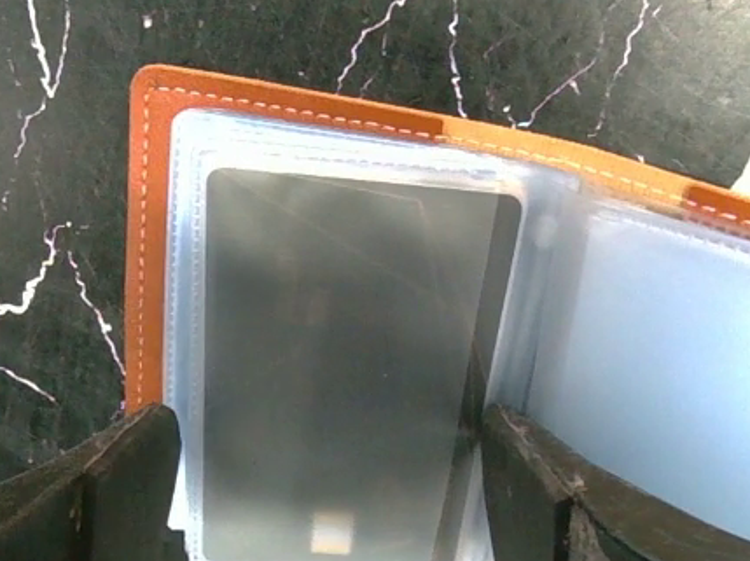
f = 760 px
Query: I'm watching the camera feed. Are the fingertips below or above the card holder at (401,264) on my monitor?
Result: In the photo, the fingertips are below the card holder at (401,264).
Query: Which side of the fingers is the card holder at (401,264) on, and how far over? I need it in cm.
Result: Close to 1.5 centimeters to the right.
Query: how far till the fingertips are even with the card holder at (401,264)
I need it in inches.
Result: Close to 0.5 inches.
